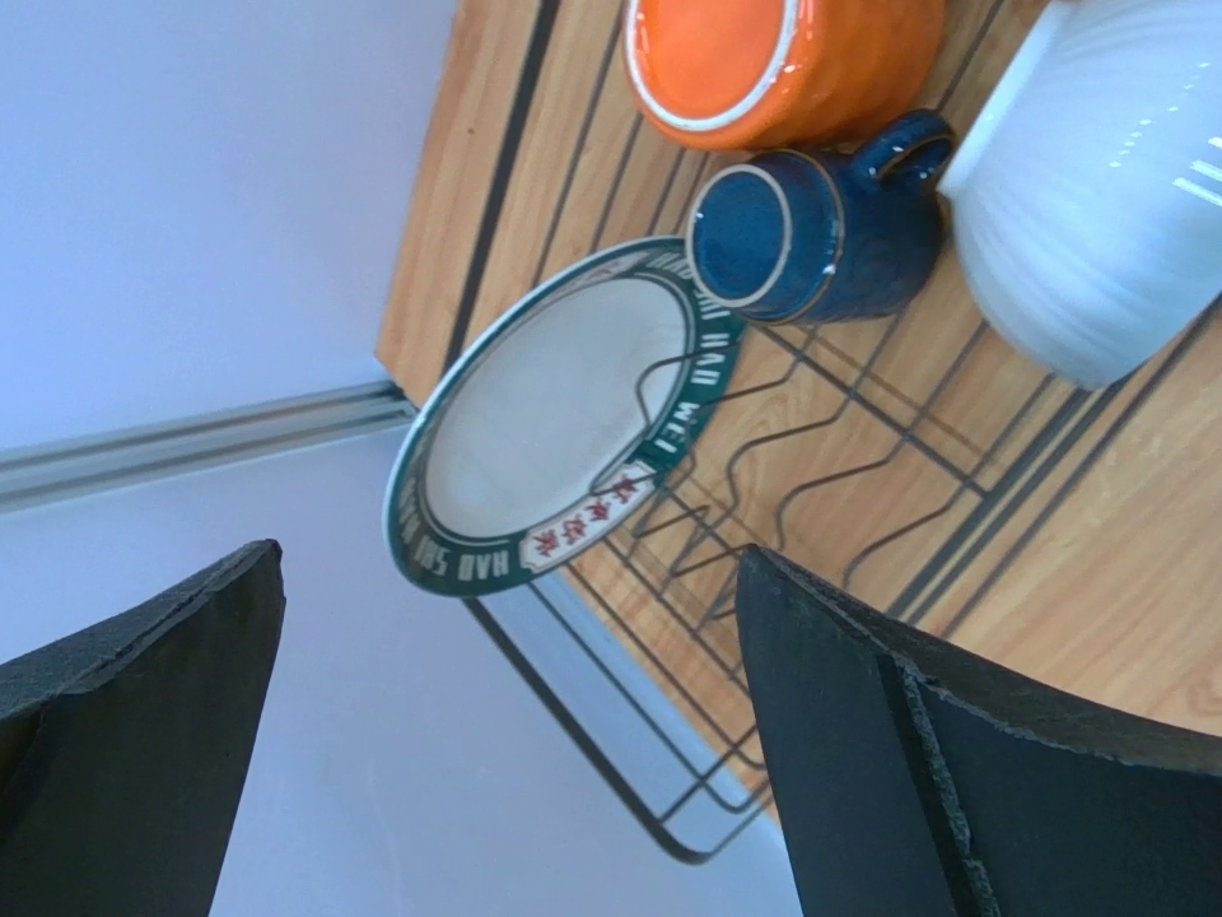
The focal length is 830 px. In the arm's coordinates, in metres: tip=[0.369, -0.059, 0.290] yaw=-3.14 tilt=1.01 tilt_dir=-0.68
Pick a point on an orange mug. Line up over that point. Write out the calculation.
Orange mug: pixel (779, 57)
Spot straight below the gripper: (1075, 380)
Offset right in the image ≈ -0.070 m
Offset up in the image ≈ 0.108 m
Image right, in the arm's axes = (cos(yaw), sin(yaw)) = (cos(-3.14), sin(-3.14)) = (-1.000, -0.002)
Image up, in the arm's axes = (-sin(yaw), cos(yaw)) = (0.002, -1.000)
Move = offset right × image right + offset up × image up = -0.070 × (-1.000, -0.002) + 0.108 × (0.002, -1.000) = (0.070, -0.108) m
New position = tip + move = (0.369, -0.059) + (0.070, -0.108) = (0.439, -0.167) m
Length of the move = √(0.070² + (-0.108)²) = 0.129 m
Lined up before the move (within 0.02 m)? 0.129 ≥ 0.02, so no
